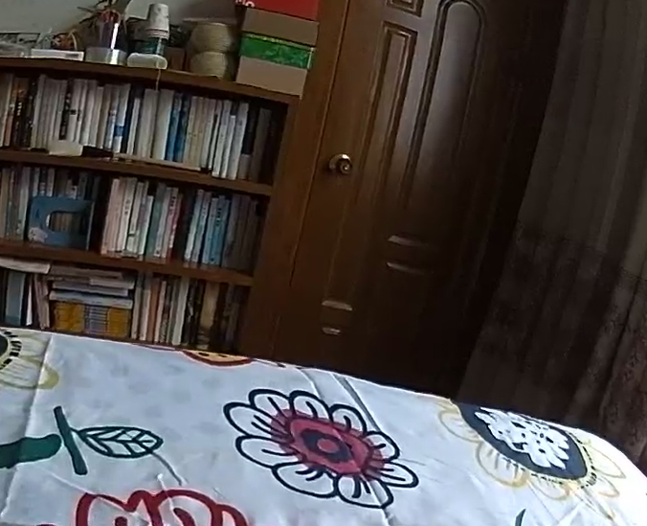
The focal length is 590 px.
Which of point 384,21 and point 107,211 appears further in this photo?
point 384,21

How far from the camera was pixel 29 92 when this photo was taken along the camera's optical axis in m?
1.404

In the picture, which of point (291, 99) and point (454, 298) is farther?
point (454, 298)

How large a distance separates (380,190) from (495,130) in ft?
1.597

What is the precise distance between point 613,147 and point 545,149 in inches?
9.73

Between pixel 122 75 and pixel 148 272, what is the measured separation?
0.549 m

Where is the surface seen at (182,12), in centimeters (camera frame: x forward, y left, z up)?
(157.6, 35.9, 74.5)

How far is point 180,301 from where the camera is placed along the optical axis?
1618 mm

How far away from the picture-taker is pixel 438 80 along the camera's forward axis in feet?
6.143

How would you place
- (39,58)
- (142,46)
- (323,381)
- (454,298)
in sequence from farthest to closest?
(454,298), (142,46), (39,58), (323,381)

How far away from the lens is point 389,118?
184.8 cm

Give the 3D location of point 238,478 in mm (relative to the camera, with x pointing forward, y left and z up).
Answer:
(365, 54, -141)

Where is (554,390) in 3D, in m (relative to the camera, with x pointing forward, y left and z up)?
(1.621, -0.692, -0.329)

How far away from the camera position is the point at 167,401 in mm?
440

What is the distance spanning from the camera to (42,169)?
1.455 metres

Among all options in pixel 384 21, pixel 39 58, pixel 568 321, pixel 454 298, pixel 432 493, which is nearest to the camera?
pixel 432 493

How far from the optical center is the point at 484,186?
199.6cm

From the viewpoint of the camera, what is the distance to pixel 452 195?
1.971m

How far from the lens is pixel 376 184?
74.11 inches

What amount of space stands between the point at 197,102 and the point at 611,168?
3.808 feet

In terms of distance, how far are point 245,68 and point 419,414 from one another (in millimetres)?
1233

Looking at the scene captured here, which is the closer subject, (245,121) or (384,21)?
(245,121)

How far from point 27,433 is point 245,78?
1.352 meters
